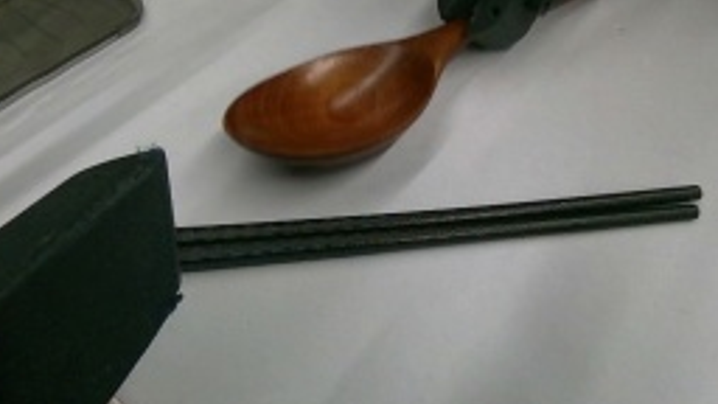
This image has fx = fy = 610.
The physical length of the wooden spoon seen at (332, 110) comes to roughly 6 cm.
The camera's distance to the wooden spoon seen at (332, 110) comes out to 17 cm.
